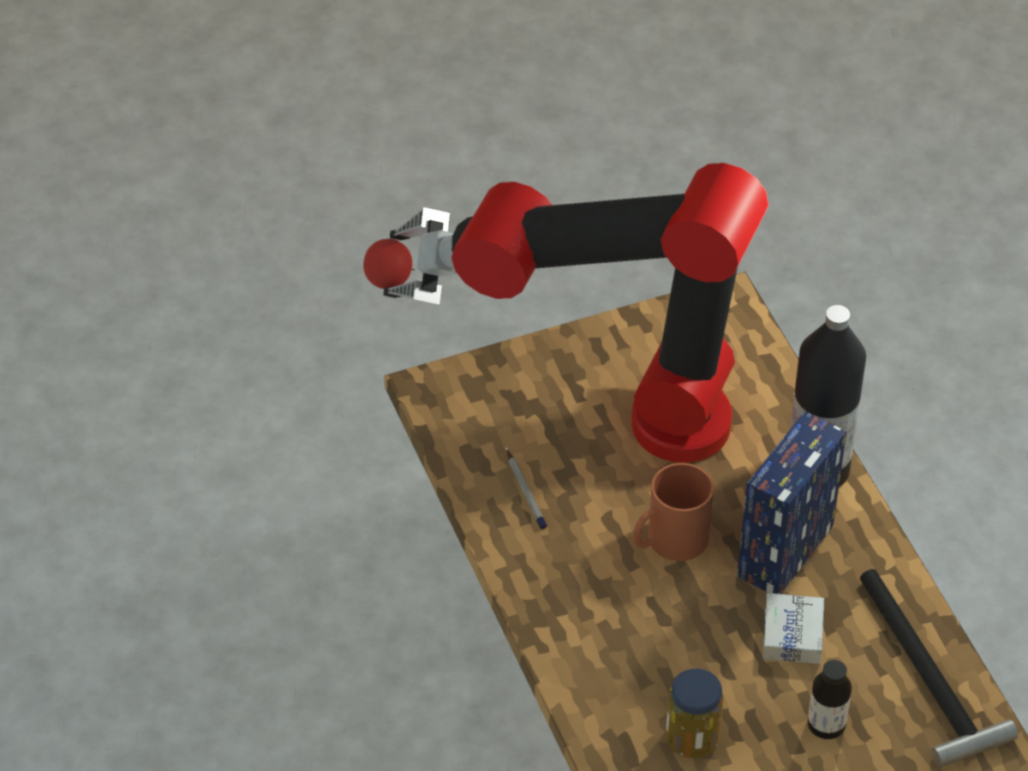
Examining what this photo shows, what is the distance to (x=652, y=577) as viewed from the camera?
13.172 feet

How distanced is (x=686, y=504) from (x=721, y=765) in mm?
404

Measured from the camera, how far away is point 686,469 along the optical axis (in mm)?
4012

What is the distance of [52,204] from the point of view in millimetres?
5713

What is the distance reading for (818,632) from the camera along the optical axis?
3.921m

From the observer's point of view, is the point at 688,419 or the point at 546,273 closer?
the point at 688,419

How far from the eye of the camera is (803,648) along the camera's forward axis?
12.808 feet

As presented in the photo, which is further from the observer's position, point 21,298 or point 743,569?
point 21,298

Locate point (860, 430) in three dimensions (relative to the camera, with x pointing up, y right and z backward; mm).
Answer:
(-80, 614, -5362)

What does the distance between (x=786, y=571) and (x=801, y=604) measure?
0.165 feet

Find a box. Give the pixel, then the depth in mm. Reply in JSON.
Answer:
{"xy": [791, 504], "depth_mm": 3852}

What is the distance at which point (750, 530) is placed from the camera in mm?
3931

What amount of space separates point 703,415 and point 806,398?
15.3cm

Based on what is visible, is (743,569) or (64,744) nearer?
(743,569)

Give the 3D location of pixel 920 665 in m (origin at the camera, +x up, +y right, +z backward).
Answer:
(-0.360, 0.523, -3.898)

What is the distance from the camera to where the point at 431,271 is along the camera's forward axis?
13.327ft

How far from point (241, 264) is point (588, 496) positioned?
167.0 cm

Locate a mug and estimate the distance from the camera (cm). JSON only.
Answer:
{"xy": [678, 512], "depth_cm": 395.7}

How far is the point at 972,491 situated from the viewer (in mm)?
5272
